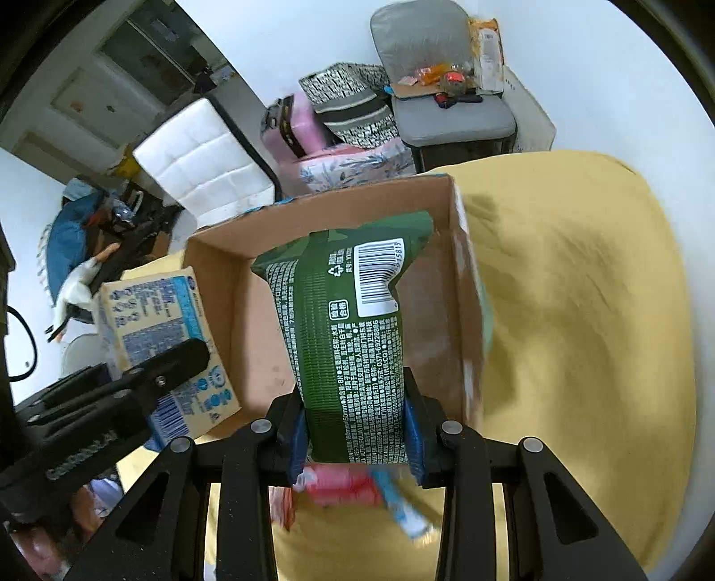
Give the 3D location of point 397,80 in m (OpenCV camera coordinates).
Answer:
(0.160, -0.823, 0.764)

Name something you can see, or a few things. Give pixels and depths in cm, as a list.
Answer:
- green bag (346, 335): 8.3 cm

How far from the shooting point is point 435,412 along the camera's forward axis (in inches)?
3.22

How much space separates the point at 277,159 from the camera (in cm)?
92.2

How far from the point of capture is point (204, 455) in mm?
64

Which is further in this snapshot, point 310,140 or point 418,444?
point 310,140

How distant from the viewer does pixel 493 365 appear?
0.855 ft

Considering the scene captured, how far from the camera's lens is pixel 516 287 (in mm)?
270

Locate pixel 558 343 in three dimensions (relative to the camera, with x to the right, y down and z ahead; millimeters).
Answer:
(221, 44, 236)

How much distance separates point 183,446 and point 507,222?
1.178ft

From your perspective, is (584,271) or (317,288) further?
(584,271)

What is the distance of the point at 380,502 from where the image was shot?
0.264m

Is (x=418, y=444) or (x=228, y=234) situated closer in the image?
(x=418, y=444)

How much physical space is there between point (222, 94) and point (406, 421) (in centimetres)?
355.3

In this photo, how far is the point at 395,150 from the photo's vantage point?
806 mm

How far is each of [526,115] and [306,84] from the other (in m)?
0.720

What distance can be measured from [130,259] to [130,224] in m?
0.326

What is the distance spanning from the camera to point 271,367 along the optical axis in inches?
13.24
